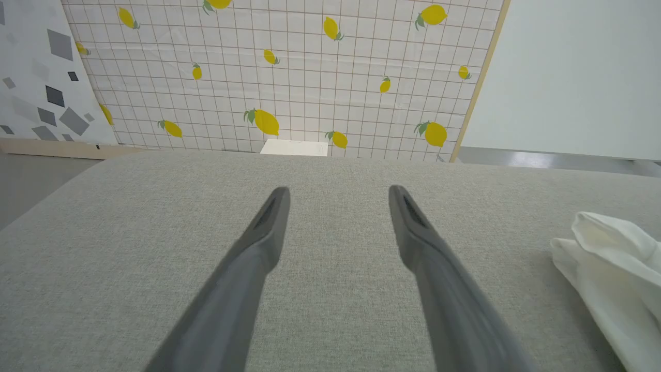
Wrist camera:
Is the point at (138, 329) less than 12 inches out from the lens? yep
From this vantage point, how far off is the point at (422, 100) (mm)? Somewhere near 829 millimetres.
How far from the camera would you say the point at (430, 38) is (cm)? It's roughly 72.4 centimetres from the lens.
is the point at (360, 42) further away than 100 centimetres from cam nope
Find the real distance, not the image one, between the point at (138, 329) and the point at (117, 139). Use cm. roughly 106.6 centimetres
